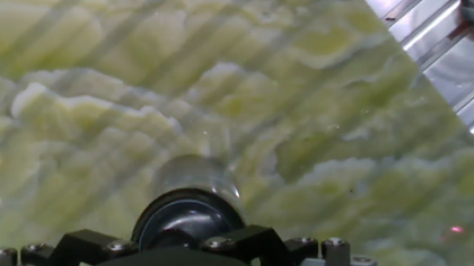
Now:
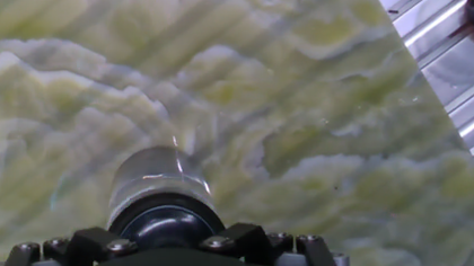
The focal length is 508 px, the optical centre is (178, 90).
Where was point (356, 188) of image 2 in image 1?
[371, 191]
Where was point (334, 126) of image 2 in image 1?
[343, 131]
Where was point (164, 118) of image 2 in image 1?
[179, 133]
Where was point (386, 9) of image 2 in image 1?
[381, 17]
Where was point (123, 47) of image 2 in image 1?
[137, 71]
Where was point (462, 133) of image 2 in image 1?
[472, 130]
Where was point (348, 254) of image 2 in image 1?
[373, 258]
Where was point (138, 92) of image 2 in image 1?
[153, 111]
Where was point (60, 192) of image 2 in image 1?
[89, 207]
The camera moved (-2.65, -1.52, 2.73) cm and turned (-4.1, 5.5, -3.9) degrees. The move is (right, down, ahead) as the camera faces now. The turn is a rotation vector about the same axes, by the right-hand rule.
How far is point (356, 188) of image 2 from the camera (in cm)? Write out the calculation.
Match in image 1: (371, 191)
Lens distortion: small
Corrected for the turn = (371, 191) rotated by (4.1, -5.5, 3.9) degrees = (309, 162)
Parallax in x = 309 - 356 = -47 px
Pixels from centre = 309 - 178 = 131 px
Depth = (focal length × move right - pixels from centre × move ahead) / parallax = (508 × (-2.65) - 131 × 2.73) / (-47) = (-1346.2 - 357.63) / (-47) = -1703.83 / (-47) = 36.3 cm
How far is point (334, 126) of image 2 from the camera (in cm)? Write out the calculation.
Match in image 1: (343, 131)
Lens distortion: small
Corrected for the turn = (343, 131) rotated by (4.1, -5.5, 3.9) degrees = (288, 103)
Parallax in x = 288 - 334 = -46 px
Pixels from centre = 288 - 178 = 110 px
Depth = (focal length × move right - pixels from centre × move ahead) / parallax = (508 × (-2.65) - 110 × 2.73) / (-46) = (-1346.2 - 300.3) / (-46) = -1646.5 / (-46) = 35.8 cm
